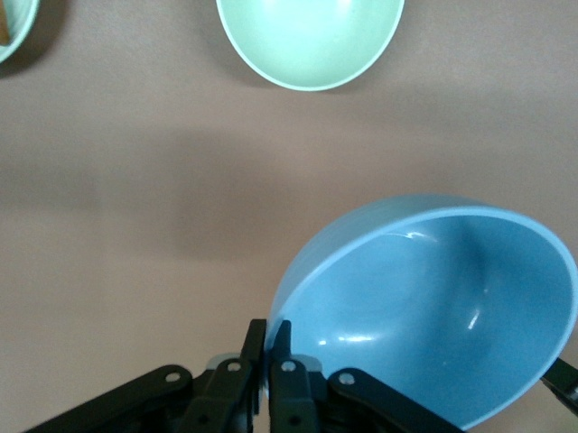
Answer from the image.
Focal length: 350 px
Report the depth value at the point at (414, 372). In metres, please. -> roughly 0.187 metres
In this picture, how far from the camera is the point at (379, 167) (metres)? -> roughly 0.358 metres
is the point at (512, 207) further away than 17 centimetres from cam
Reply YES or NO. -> YES
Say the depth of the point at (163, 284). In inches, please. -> roughly 15.8 inches
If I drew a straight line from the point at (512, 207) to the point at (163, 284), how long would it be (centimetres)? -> roughly 40.2 centimetres
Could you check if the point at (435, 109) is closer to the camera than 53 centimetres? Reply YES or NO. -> YES
